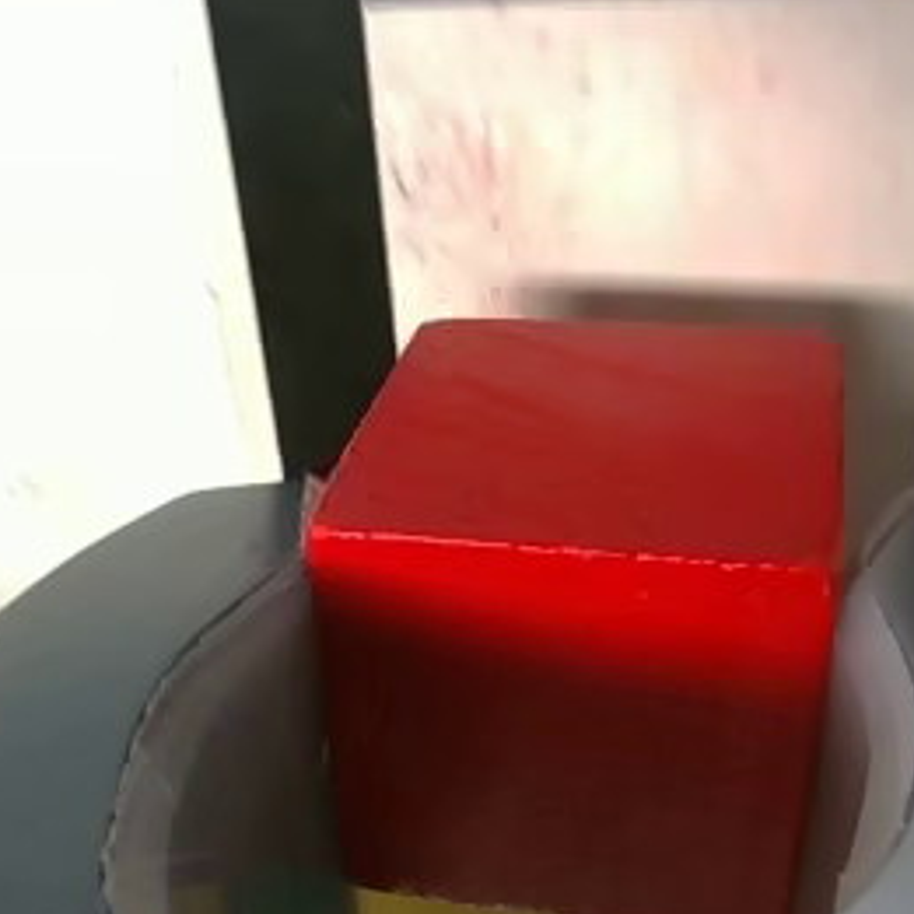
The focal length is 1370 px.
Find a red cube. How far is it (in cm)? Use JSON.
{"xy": [583, 628], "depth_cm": 10.2}
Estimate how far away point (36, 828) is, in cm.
8.3
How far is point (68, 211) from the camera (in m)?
0.172
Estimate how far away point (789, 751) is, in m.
0.103
